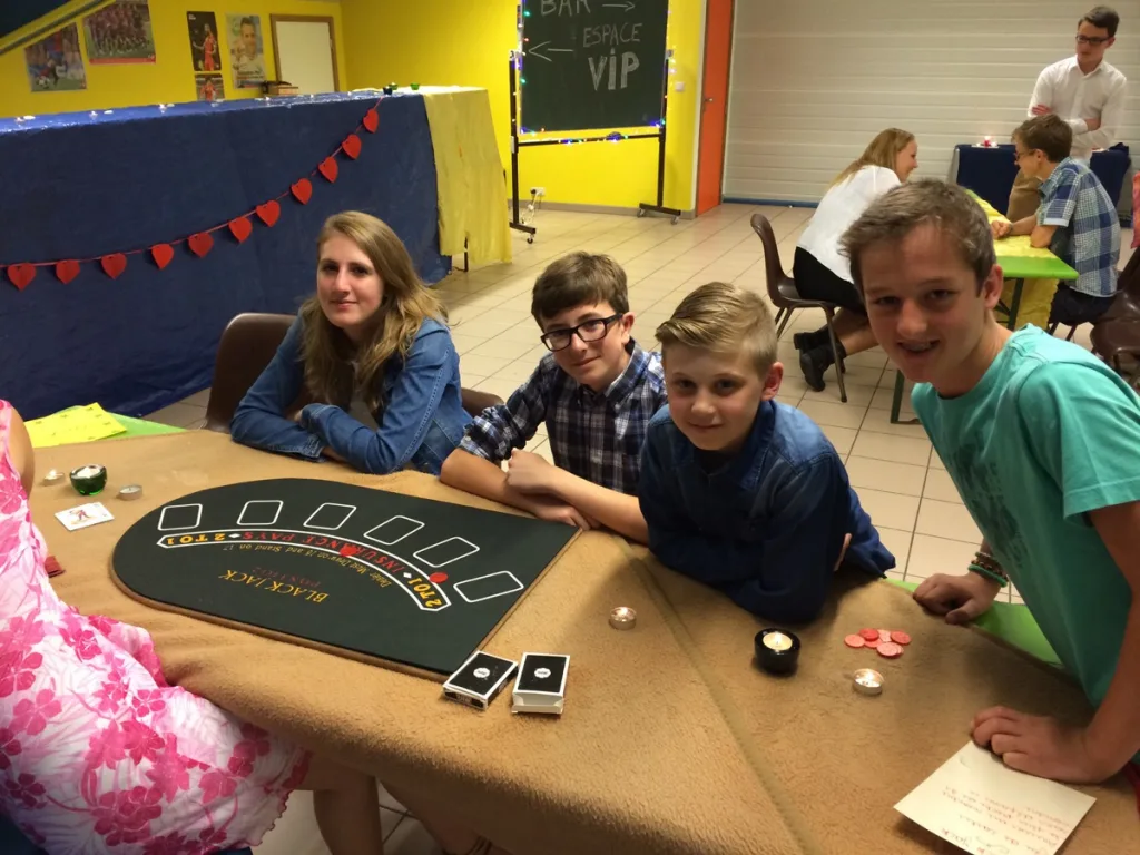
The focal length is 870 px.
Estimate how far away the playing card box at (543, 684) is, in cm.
114.9
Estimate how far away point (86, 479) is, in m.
1.738
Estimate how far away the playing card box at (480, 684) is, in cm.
117.3
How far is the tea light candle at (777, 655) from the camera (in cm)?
119.0
